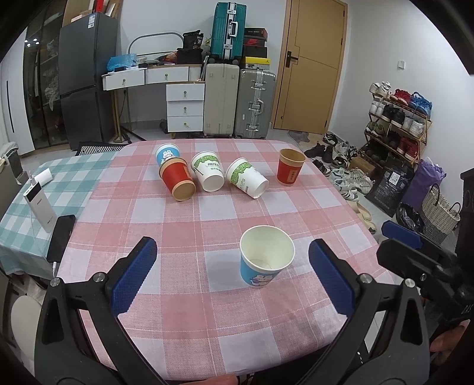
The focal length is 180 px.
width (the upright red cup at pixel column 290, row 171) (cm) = 6.3
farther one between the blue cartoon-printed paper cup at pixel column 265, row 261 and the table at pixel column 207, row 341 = blue cartoon-printed paper cup
